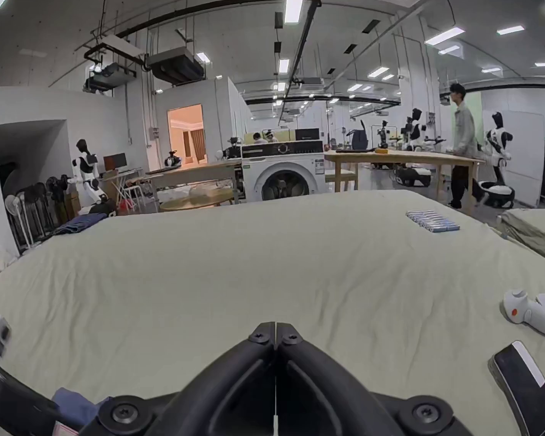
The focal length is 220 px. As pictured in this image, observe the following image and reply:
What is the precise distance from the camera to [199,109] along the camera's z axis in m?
5.94

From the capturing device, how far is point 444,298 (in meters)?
0.30

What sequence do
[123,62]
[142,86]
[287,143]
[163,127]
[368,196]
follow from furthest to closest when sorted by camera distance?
1. [163,127]
2. [142,86]
3. [123,62]
4. [287,143]
5. [368,196]

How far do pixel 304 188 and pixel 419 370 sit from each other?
58.09 inches

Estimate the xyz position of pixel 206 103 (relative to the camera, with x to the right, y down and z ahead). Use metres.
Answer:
(-1.935, -3.400, 5.721)

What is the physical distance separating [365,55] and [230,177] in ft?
27.06

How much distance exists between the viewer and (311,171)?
1534 mm

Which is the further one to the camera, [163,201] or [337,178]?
[163,201]

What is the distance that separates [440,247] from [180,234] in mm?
809

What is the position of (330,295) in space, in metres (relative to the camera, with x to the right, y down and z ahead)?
(0.104, 0.140, 0.367)

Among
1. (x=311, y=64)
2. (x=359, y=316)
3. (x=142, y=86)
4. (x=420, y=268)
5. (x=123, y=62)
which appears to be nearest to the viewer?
(x=359, y=316)

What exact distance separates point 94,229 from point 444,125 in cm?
750.5

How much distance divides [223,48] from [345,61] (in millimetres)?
5014

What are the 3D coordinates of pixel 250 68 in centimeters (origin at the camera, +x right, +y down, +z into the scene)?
(-90.7, -603.9, 745.2)

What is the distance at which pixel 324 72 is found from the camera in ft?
25.23

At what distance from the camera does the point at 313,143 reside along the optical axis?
1.48 metres

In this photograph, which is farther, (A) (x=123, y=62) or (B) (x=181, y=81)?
(B) (x=181, y=81)

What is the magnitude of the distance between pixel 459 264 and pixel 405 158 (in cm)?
139.2

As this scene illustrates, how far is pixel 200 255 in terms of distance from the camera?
0.56 m

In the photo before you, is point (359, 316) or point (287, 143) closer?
point (359, 316)

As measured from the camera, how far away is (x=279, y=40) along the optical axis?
659.8 centimetres

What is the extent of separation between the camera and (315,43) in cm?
694.2

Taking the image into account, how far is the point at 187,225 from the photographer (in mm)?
805
